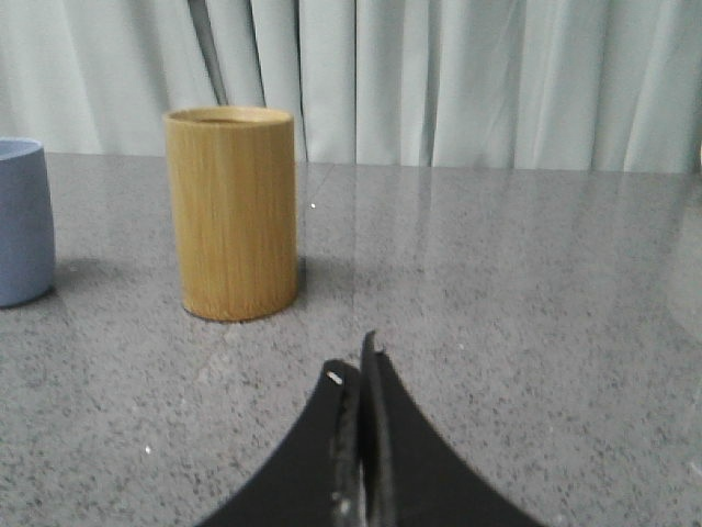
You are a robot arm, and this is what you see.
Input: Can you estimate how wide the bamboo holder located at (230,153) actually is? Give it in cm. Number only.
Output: 7.8
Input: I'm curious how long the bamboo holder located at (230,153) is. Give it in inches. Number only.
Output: 5.8
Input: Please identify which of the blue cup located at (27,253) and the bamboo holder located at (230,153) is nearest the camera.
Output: bamboo holder
